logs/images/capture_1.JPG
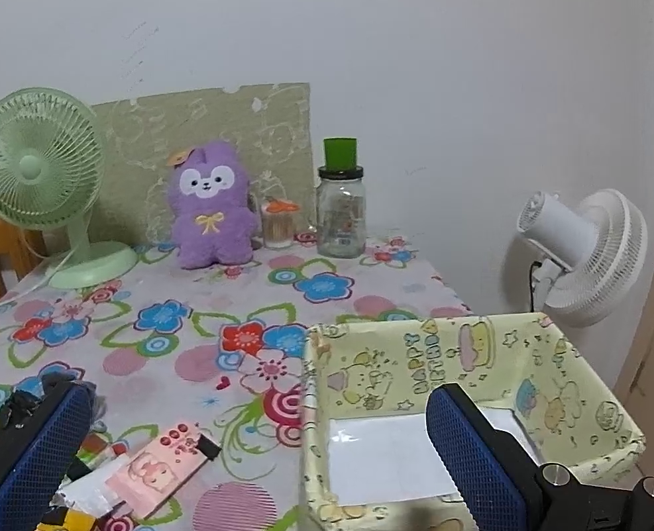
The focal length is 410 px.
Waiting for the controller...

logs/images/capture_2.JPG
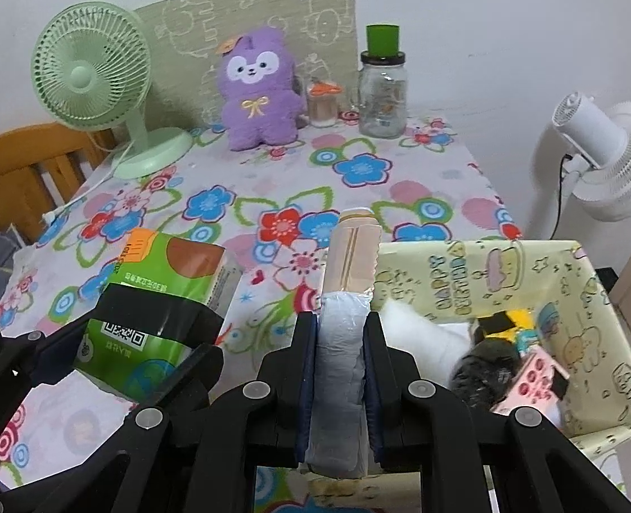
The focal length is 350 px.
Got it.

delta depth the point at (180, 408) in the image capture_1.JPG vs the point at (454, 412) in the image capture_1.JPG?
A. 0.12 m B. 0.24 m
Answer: B
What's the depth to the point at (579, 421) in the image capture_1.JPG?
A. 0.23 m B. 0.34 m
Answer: A
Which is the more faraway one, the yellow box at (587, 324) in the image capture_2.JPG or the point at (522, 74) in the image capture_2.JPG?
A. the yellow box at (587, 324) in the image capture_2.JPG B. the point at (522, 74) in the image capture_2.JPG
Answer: B
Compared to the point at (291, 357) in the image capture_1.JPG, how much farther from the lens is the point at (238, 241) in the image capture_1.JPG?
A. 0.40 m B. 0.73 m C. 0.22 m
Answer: C
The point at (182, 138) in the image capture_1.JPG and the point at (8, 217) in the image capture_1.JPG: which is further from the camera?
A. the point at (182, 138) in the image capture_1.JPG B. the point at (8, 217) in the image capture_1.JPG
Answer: A
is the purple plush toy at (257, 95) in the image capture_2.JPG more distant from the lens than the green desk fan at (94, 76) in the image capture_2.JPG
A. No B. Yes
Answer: B
